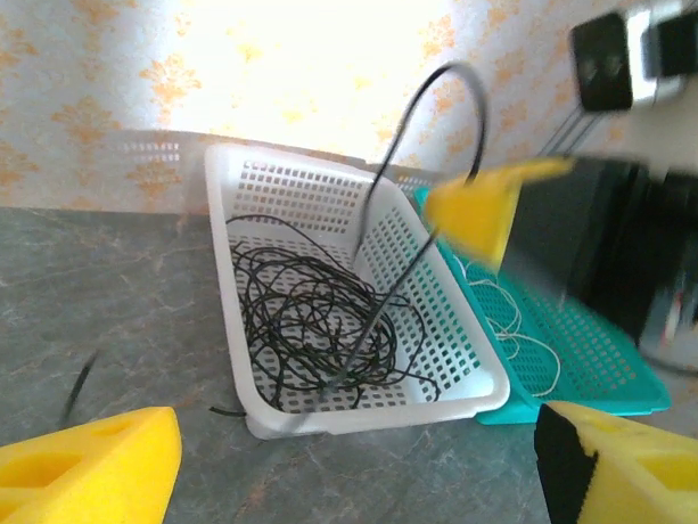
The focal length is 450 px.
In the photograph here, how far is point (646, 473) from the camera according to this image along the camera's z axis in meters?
0.062

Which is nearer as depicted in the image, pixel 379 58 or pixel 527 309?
pixel 379 58

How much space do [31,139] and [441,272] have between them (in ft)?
1.470

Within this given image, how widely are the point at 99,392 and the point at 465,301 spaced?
1.177 ft

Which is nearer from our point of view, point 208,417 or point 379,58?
point 208,417

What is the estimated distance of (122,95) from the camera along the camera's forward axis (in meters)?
0.445

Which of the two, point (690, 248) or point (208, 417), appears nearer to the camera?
point (690, 248)

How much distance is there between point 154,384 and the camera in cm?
39.2

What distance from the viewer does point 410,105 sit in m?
0.585

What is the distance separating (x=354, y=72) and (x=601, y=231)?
1.386ft

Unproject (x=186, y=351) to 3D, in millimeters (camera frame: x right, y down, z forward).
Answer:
(-155, 85, 427)

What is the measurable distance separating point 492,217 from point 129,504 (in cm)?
14.9

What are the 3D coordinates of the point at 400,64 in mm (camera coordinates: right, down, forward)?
(63, -243, 550)

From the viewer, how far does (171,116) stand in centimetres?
48.3

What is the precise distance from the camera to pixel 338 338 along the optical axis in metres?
0.489

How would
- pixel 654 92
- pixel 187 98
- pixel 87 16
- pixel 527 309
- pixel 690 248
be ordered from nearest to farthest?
pixel 690 248 → pixel 654 92 → pixel 87 16 → pixel 187 98 → pixel 527 309

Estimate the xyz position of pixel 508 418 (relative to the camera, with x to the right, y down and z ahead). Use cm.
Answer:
(17.9, 17.6, 49.9)

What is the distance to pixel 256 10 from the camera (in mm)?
439

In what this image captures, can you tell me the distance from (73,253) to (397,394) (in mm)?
370

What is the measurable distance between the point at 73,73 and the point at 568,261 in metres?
0.453

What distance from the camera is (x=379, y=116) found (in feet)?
1.957

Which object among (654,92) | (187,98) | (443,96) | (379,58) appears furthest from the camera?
(443,96)

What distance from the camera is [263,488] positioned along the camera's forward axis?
0.370 m
